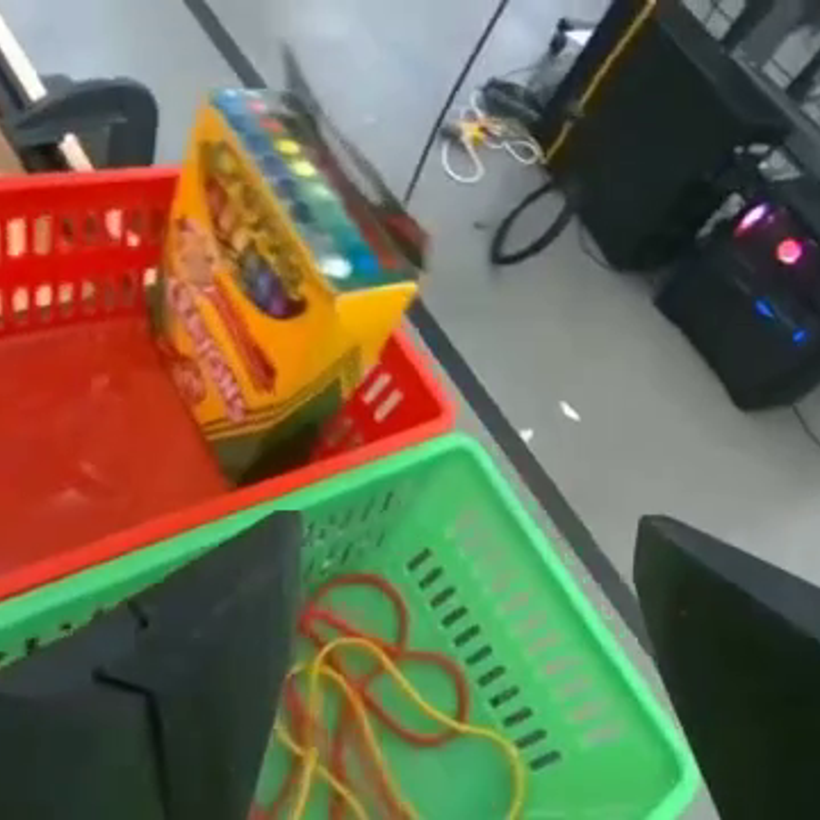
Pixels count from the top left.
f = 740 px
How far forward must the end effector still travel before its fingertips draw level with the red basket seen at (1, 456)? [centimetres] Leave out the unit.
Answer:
10.2
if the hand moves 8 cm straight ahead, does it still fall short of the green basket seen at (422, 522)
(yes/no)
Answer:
Yes.
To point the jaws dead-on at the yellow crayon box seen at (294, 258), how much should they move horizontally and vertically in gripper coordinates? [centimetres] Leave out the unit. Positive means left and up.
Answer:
3.9, 2.8
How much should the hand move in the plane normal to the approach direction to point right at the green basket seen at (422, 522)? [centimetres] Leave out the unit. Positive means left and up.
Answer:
0.8, -5.8
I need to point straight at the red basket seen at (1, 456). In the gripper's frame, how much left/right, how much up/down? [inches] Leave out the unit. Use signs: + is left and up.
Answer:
5.2, -1.3
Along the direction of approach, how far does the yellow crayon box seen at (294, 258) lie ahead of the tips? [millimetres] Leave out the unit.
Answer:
83
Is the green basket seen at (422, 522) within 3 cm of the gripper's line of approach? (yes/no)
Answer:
No.
